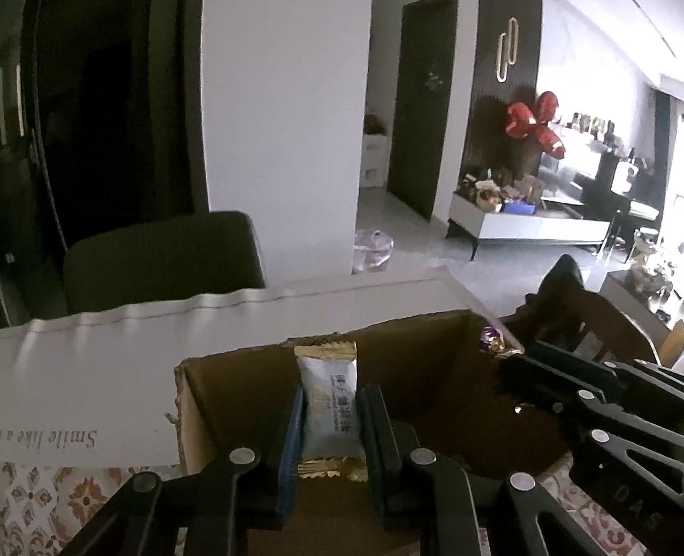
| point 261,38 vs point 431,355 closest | point 431,355 |
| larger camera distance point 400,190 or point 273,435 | point 400,190 |
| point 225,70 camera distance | 91 cm |
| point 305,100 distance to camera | 107 cm |
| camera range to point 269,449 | 8 cm |
